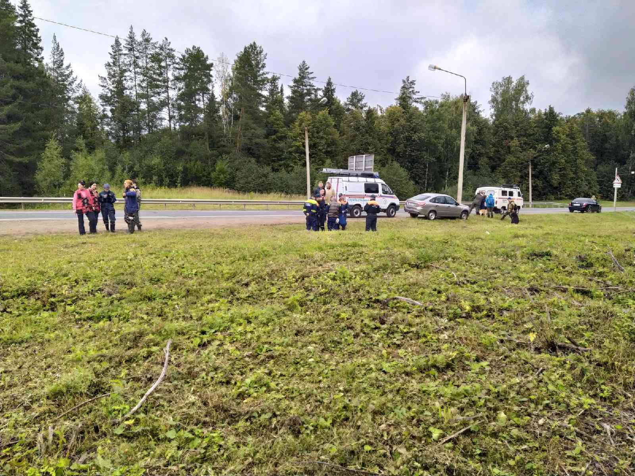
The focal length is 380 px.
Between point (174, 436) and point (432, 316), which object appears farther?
point (432, 316)

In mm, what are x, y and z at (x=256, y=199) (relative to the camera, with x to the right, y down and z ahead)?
(-5552, -3491, 34469)

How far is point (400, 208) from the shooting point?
32.9 m

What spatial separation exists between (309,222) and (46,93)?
1570 inches

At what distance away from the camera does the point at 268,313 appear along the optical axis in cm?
602

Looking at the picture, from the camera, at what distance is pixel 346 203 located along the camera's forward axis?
15.3m

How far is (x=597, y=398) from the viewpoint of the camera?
4.02 metres

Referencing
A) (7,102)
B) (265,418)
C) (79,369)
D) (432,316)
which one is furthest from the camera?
(7,102)

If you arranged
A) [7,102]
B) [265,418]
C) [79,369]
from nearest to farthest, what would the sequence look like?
[265,418] < [79,369] < [7,102]

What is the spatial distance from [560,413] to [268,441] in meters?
2.89

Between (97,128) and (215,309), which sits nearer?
(215,309)

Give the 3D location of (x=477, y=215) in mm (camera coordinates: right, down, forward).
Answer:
(10229, -1458, 24156)

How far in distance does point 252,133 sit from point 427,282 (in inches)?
1723

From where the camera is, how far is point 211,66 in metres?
47.7

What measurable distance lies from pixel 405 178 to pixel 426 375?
4650 centimetres

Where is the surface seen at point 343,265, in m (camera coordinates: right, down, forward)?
(0.56, 0.59, 8.03)

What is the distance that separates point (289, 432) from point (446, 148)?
61.8 metres

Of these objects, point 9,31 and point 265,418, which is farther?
point 9,31

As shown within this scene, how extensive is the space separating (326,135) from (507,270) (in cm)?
4763

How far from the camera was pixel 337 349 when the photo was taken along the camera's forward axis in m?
5.07

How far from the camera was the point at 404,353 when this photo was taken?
489cm

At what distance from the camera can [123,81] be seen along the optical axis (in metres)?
47.0

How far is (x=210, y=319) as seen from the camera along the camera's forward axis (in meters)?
5.82
